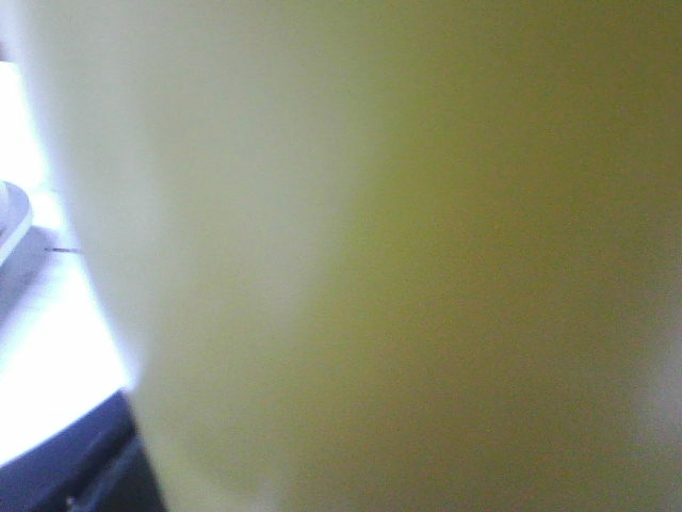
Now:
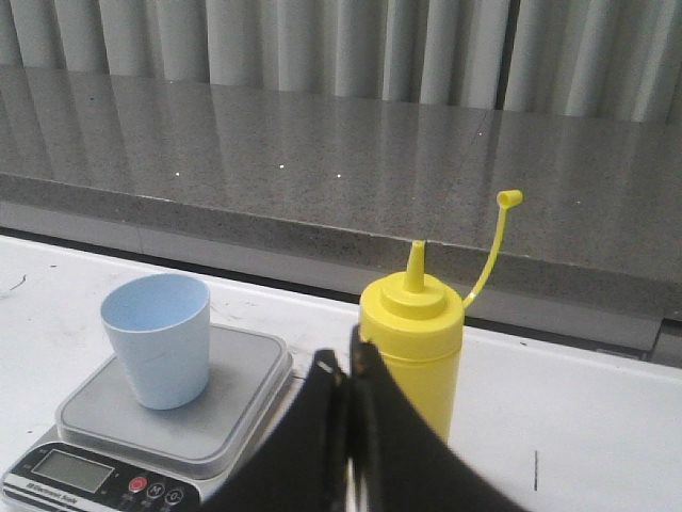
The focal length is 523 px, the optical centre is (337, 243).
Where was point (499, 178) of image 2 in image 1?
out of view
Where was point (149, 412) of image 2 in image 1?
out of view
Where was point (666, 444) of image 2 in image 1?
out of view
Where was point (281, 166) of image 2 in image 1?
out of view
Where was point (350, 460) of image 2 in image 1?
on the gripper
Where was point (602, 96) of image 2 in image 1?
out of view
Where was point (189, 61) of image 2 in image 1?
out of view
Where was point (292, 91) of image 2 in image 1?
out of view
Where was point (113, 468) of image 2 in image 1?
out of view
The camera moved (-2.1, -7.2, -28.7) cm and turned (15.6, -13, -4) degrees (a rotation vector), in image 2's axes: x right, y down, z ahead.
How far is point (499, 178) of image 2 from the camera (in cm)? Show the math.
Match in image 1: out of view, so can't triangulate
Depth ≈ 71.7 cm
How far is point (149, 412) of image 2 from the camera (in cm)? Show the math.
Match in image 1: out of view, so can't triangulate
Depth ≈ 39.6 cm
